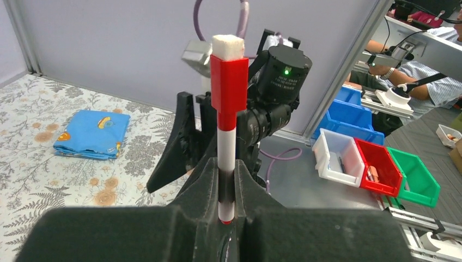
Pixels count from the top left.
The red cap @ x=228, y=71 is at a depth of 9.3cm.
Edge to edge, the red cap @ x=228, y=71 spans 1.5cm.
